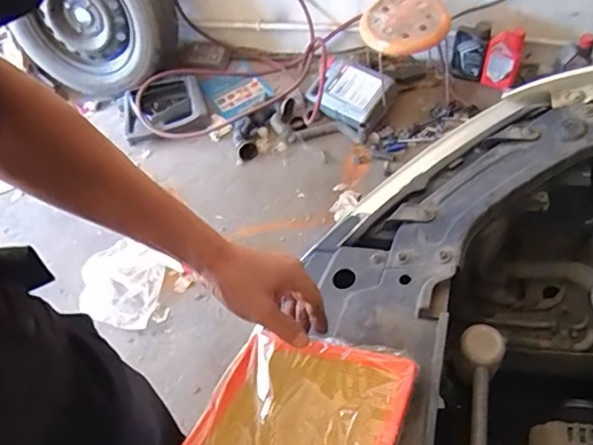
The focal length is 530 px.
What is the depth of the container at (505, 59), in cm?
178.0
